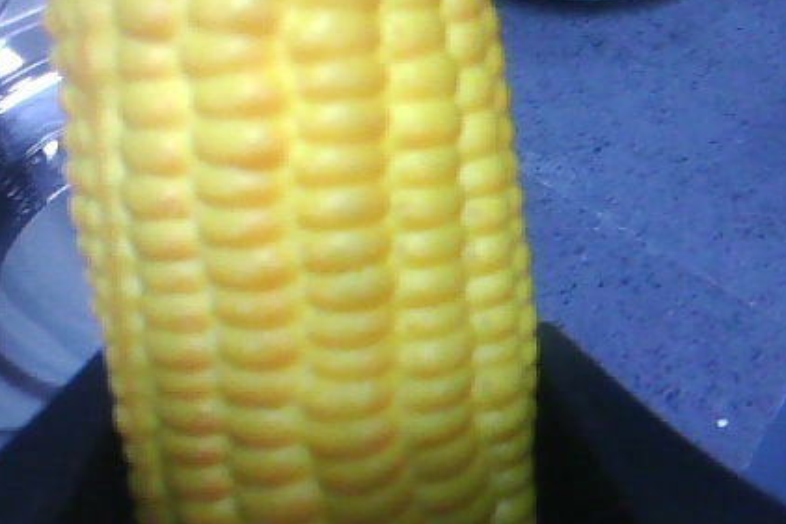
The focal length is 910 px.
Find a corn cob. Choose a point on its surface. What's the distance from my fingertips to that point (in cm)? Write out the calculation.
Where the fingertips would meet: pixel (326, 388), depth ~ 12.0 cm
Corn cob: pixel (278, 53), depth ~ 7.9 cm
Forward = object depth - fingertip depth = 7.9 - 12.0 = -4.1 cm
Right of the fingertips ~ -0.4 cm
Down from the fingertips ~ -3.9 cm
Distance = sqrt(forward**2 + right**2 + down**2) = sqrt((-4.1)**2 + (-0.4)**2 + (-3.9)**2) = 5.7 cm
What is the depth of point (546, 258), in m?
0.36
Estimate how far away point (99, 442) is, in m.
0.09
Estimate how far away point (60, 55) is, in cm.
9.0
